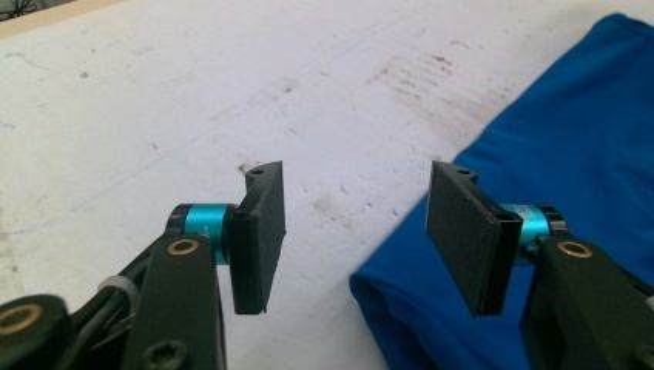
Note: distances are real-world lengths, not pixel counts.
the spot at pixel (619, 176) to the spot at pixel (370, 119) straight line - 150 mm
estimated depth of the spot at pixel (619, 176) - 195 mm
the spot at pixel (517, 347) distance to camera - 120 mm
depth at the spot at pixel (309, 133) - 212 mm
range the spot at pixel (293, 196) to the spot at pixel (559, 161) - 160 mm
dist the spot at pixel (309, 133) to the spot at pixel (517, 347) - 152 mm
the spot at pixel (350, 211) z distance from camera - 177 mm
